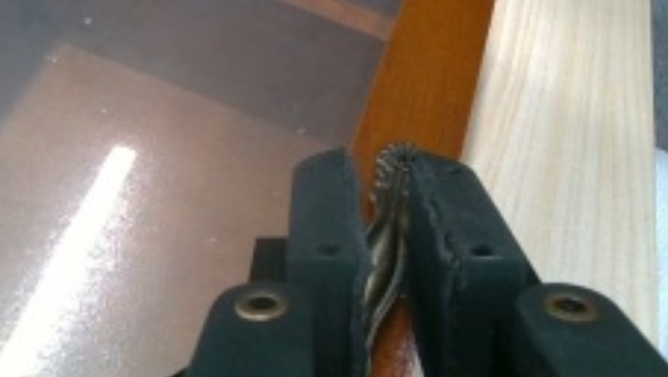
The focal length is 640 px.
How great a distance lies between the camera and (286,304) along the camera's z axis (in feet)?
0.238

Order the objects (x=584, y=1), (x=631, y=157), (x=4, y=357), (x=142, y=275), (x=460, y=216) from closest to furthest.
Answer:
(x=460, y=216)
(x=4, y=357)
(x=142, y=275)
(x=631, y=157)
(x=584, y=1)

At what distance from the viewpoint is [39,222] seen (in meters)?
0.161

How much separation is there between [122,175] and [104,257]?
24 millimetres

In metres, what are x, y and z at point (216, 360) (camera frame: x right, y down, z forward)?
(-0.012, 0.017, 0.064)

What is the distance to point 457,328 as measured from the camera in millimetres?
79

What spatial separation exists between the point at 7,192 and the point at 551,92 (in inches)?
7.35

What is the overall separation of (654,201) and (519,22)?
0.086 meters

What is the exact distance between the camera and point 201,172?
0.581ft

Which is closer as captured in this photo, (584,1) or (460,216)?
(460,216)

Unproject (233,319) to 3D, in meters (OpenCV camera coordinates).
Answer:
(-0.011, 0.014, 0.071)

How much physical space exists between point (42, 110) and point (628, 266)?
0.186 meters

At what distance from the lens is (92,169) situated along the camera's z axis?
0.171m

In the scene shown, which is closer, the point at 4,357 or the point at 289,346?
the point at 289,346

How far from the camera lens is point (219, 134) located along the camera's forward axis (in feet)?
0.601

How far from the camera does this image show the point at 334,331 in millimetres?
81

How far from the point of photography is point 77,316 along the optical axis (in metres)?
0.148

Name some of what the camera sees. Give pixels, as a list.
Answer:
- glass (60,107)
- small ribbed metal clasp (381,240)
